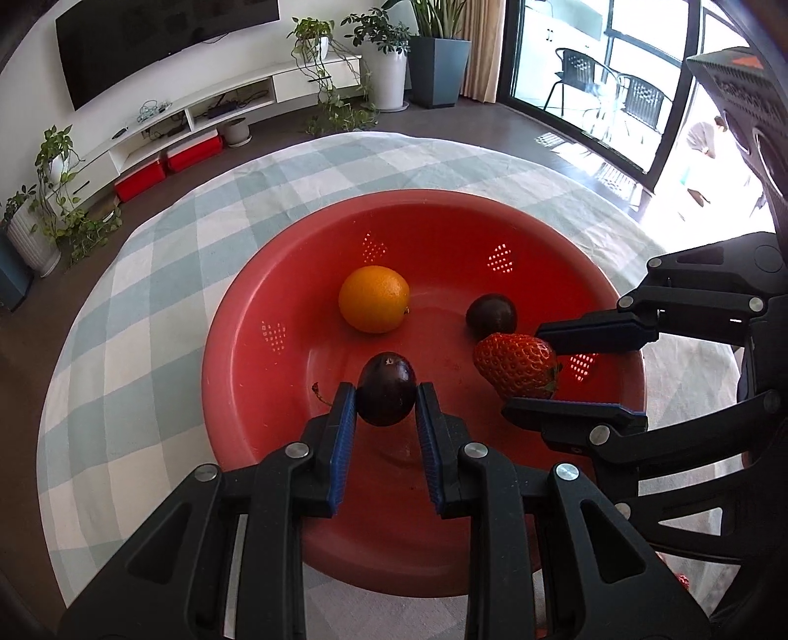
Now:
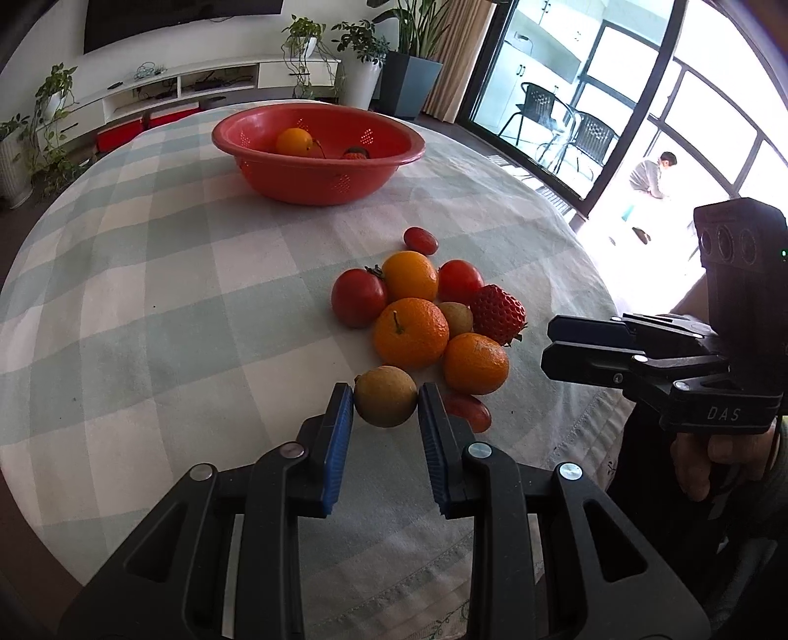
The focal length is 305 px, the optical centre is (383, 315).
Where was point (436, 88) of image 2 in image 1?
[469, 68]
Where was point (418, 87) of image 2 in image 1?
[450, 69]
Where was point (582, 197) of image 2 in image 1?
[645, 170]
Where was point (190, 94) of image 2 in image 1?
[204, 123]
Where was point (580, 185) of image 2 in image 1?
[641, 157]
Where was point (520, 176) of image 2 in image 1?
[578, 155]
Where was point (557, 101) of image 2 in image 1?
[597, 65]
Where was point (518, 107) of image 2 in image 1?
[558, 76]
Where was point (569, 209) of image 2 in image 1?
[635, 186]
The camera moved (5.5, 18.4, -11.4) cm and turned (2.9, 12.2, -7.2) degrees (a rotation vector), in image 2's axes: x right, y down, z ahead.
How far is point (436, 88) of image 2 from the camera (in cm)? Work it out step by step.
Match in image 1: (469, 68)
Lens distortion: too large to triangulate
Depth: about 202.5 cm
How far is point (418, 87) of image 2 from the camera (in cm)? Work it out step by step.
Match in image 1: (450, 69)
Lens distortion: too large to triangulate
Depth: about 178.4 cm
